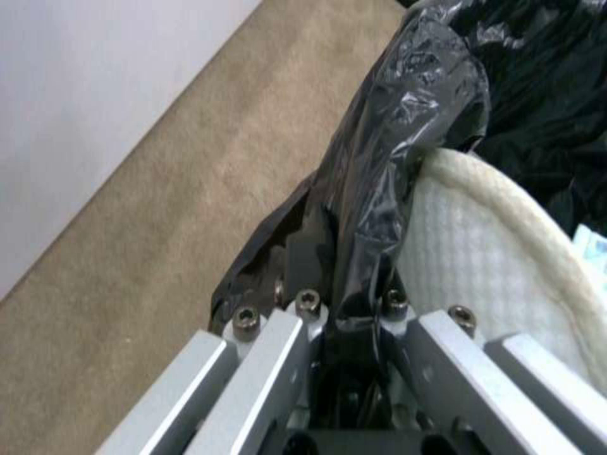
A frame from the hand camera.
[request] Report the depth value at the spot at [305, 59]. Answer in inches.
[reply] Roughly 33.5 inches.
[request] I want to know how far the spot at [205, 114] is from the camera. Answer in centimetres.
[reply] It's roughly 66.3 centimetres from the lens.
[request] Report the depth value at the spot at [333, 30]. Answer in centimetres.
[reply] 95.4 centimetres or so.
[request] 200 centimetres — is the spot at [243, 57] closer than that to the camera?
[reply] yes
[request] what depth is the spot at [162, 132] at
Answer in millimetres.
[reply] Somewhere near 609 millimetres.
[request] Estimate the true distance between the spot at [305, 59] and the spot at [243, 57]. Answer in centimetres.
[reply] It comes to 17.4 centimetres.
